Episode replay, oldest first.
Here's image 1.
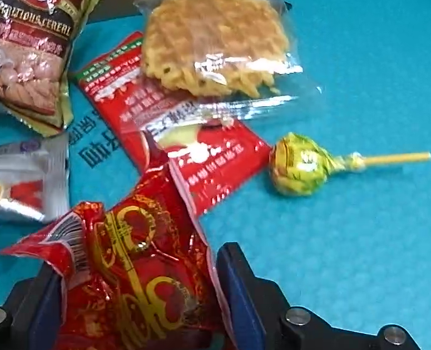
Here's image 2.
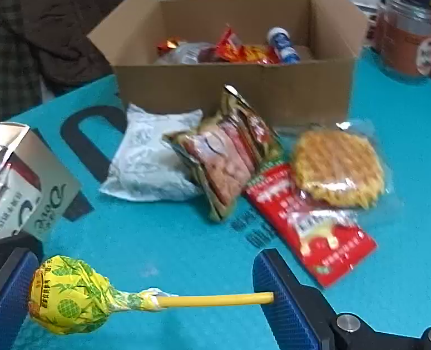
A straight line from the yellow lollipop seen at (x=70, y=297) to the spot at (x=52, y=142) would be 321 mm long.
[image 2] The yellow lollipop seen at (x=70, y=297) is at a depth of 90 mm.
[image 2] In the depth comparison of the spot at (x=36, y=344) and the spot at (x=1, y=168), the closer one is the spot at (x=1, y=168).
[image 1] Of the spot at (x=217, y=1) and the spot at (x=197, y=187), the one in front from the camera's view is the spot at (x=197, y=187).
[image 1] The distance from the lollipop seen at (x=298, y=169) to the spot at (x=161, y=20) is 111 mm.
